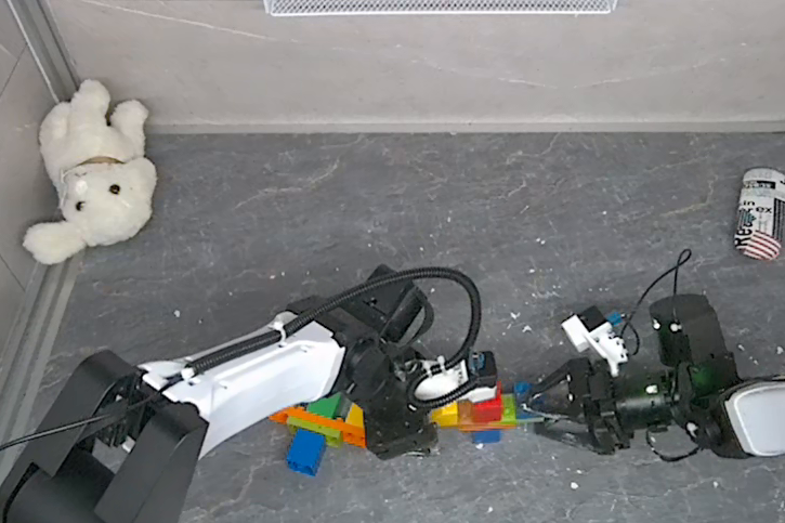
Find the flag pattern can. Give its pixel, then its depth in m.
(762, 188), 1.112 m
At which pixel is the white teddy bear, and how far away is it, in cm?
(94, 154), 109.3 cm
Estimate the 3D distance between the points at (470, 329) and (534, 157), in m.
0.487
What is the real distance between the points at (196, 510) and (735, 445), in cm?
56.8
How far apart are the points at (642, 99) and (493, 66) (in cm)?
24.9
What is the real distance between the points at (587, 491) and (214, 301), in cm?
52.2
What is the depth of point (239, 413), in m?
0.546
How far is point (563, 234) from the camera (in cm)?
111.1
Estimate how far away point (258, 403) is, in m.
0.569
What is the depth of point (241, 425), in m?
0.561
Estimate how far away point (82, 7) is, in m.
1.095
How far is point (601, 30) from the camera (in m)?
1.142
